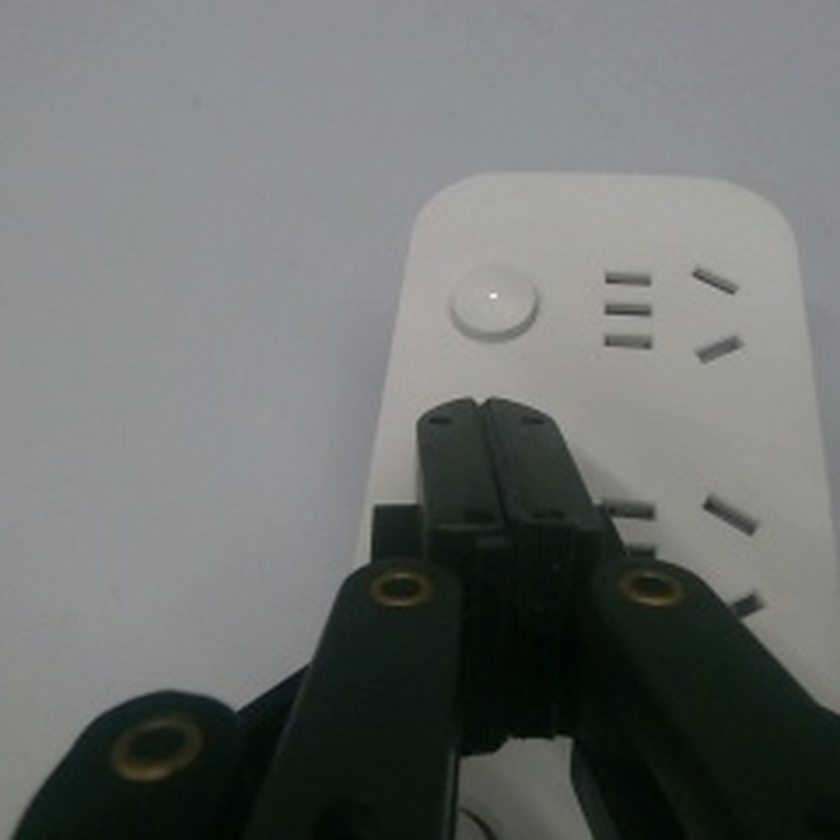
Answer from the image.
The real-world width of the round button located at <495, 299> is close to 1.4 cm.
